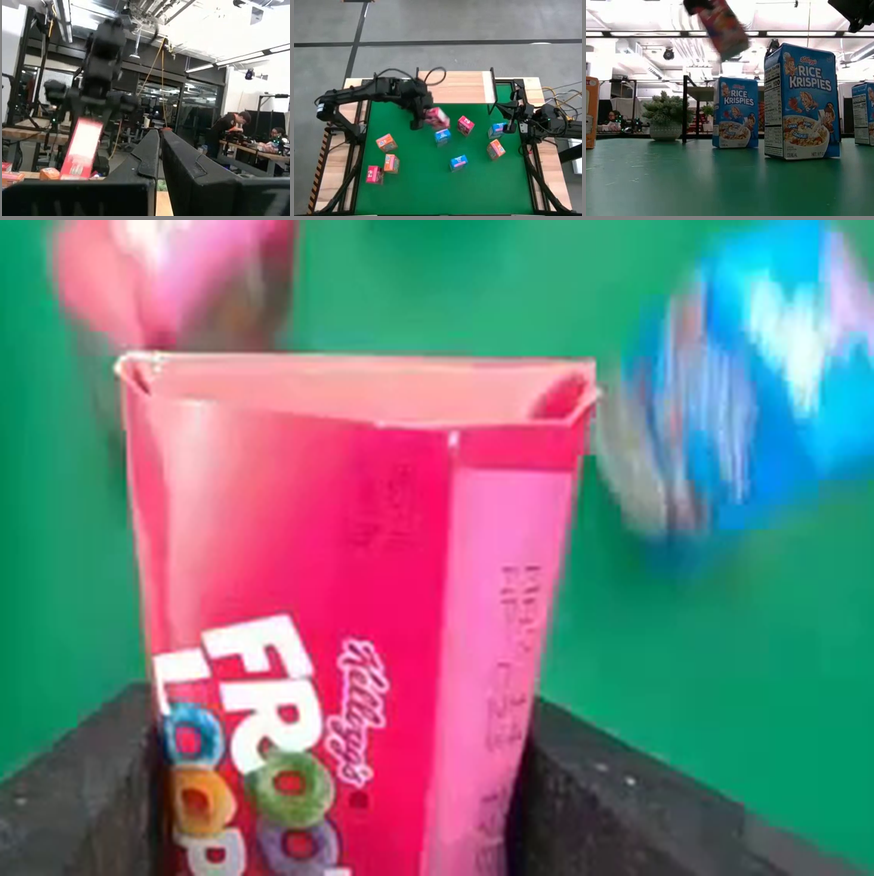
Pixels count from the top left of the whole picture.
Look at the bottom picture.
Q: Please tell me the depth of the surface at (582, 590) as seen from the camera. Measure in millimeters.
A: Approximately 419 mm
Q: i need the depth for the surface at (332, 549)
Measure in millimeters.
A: Approximately 82 mm
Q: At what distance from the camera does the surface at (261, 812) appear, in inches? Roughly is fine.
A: Approximately 3 in
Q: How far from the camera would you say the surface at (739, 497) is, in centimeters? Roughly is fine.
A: Approximately 35 cm
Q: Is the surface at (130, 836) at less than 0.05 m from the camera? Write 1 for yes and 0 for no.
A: 0
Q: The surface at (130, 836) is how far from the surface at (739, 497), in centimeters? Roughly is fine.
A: Approximately 30 cm
